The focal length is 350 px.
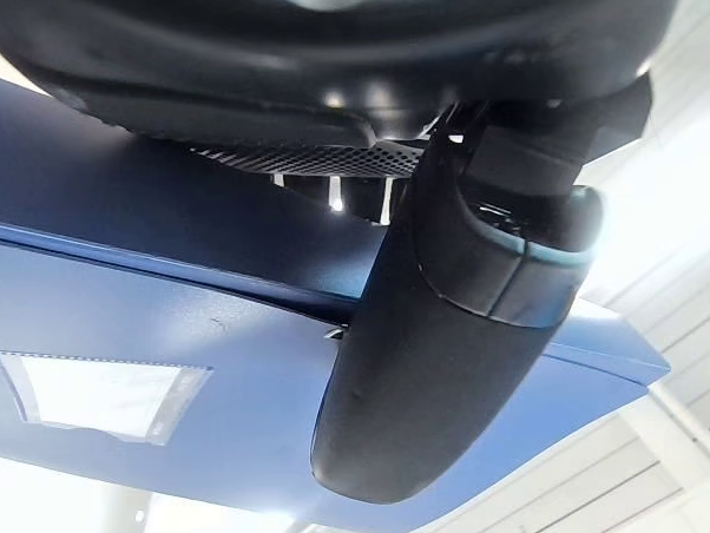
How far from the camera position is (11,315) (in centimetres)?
9.7

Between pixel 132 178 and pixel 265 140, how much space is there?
51 millimetres

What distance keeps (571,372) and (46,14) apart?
0.486ft

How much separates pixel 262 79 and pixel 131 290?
65 millimetres

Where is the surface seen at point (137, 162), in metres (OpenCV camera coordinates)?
(-0.058, -0.028, 0.098)

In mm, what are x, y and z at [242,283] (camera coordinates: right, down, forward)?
(-27, 4, 86)

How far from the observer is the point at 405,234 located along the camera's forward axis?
55 millimetres

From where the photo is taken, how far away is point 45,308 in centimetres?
9.4

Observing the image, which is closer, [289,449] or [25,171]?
[25,171]

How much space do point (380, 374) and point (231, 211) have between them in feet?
0.206

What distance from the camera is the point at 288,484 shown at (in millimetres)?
184

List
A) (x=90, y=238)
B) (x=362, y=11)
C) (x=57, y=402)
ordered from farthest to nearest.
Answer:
1. (x=57, y=402)
2. (x=90, y=238)
3. (x=362, y=11)

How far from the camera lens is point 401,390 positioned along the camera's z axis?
0.059 m

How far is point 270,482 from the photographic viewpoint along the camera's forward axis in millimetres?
185

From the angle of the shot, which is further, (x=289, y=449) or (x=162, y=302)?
(x=289, y=449)

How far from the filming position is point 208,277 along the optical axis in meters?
0.086

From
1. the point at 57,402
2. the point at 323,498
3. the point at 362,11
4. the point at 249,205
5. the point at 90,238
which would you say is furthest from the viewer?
the point at 323,498

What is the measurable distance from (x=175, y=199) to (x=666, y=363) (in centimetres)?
17.1

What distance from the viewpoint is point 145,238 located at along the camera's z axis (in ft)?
0.274

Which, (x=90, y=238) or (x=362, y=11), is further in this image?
(x=90, y=238)

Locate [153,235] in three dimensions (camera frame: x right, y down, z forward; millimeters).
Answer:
(-47, -7, 85)

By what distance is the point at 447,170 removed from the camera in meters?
0.048

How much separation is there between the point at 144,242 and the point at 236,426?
0.297ft
